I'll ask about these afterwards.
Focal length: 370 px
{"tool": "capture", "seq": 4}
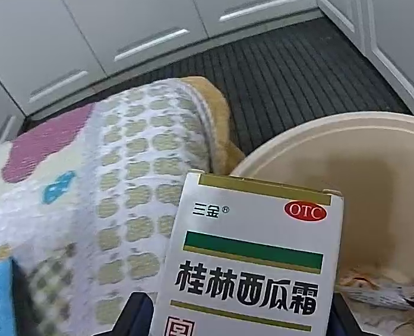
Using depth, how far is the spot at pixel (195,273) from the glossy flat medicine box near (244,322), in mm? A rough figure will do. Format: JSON {"result_mm": 20}
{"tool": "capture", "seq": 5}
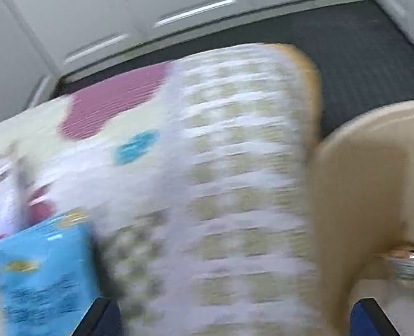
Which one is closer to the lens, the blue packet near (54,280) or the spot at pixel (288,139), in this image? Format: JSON {"result": "blue packet near (54,280)"}
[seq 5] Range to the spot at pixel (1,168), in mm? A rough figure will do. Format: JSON {"result_mm": 299}
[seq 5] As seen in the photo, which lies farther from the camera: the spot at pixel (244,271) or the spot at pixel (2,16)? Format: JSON {"result": "spot at pixel (2,16)"}
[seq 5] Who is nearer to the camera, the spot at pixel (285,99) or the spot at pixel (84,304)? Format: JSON {"result": "spot at pixel (84,304)"}
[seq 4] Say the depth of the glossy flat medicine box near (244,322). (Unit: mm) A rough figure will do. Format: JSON {"result_mm": 93}
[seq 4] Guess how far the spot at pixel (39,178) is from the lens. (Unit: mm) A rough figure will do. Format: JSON {"result_mm": 308}
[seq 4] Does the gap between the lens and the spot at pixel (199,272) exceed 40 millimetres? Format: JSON {"result": true}
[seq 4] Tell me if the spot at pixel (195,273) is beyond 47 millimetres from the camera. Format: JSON {"result": true}
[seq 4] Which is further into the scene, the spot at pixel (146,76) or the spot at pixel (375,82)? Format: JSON {"result": "spot at pixel (146,76)"}
